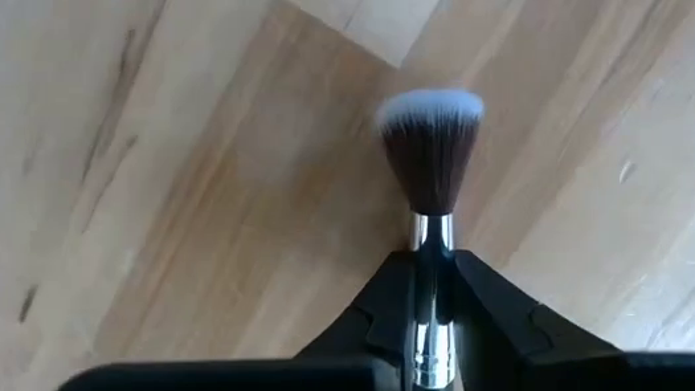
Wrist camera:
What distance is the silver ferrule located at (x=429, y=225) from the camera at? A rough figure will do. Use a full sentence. Looking through the camera, the silver ferrule located at (x=429, y=225) is about 4 inches away.
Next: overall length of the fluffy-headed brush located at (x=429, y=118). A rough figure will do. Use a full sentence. Judging from the image, the fluffy-headed brush located at (x=429, y=118) is about 1 inch long.
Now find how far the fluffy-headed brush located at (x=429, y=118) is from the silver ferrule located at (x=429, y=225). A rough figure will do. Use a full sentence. Going straight from the silver ferrule located at (x=429, y=225) to the fluffy-headed brush located at (x=429, y=118) covers 1 inch.
